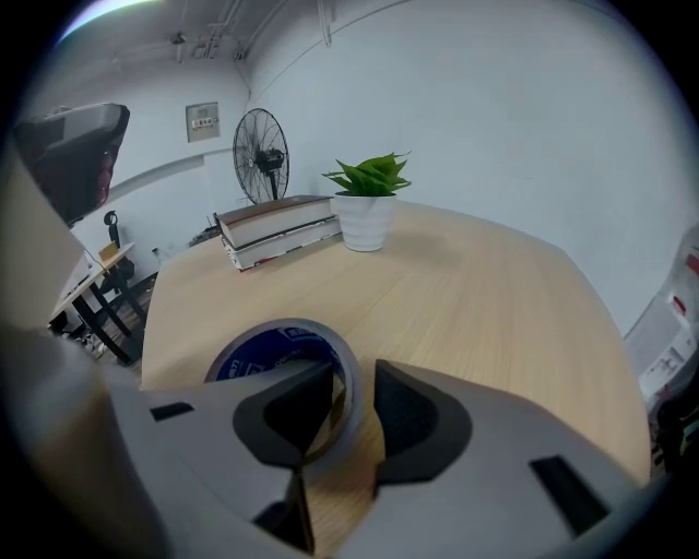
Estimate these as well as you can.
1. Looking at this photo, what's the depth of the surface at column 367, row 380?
That's 118 millimeters.
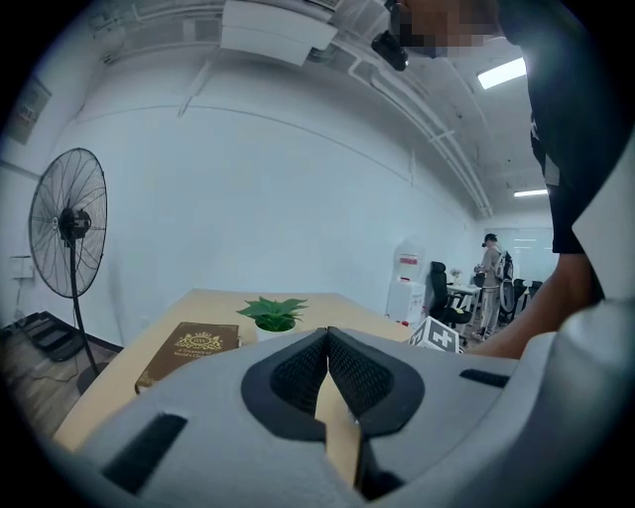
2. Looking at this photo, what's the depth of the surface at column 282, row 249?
That's 1069 millimeters.
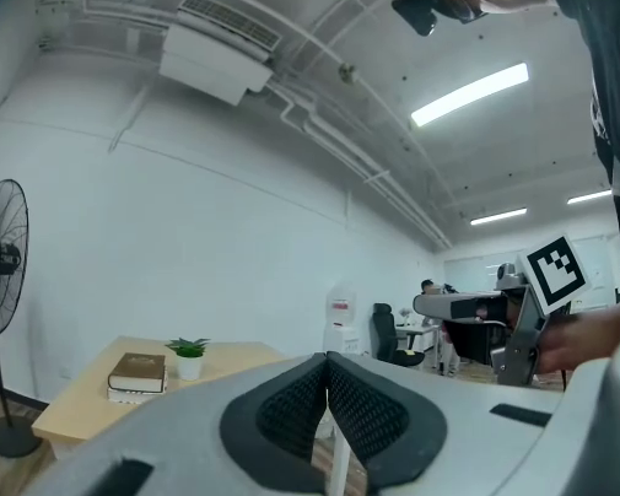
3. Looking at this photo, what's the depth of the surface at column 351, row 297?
That's 1866 millimeters.
